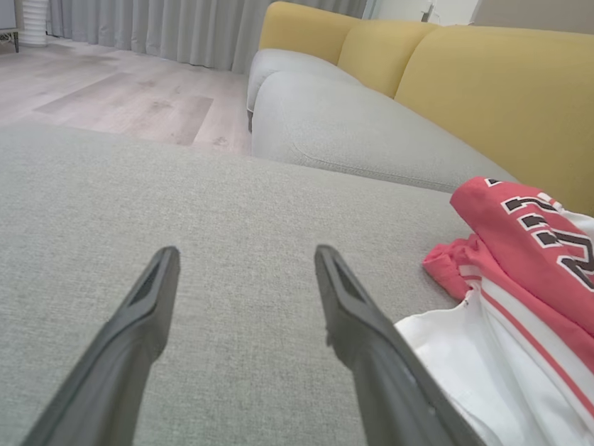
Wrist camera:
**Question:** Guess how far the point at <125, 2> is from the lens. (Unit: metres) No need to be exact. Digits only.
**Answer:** 3.07

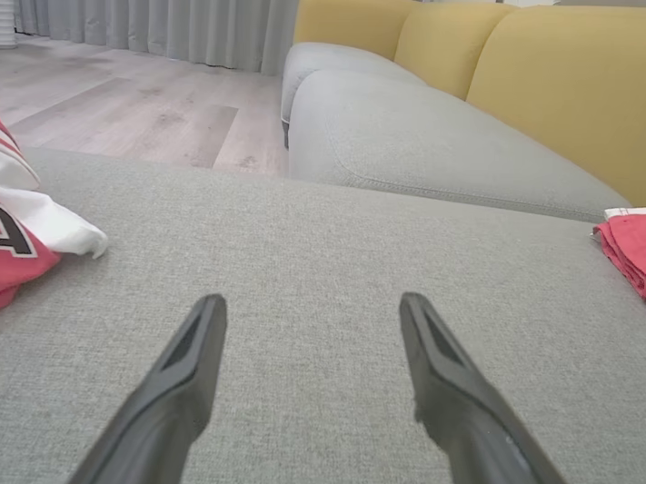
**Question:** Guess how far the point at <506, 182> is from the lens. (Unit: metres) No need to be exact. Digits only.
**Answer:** 0.71

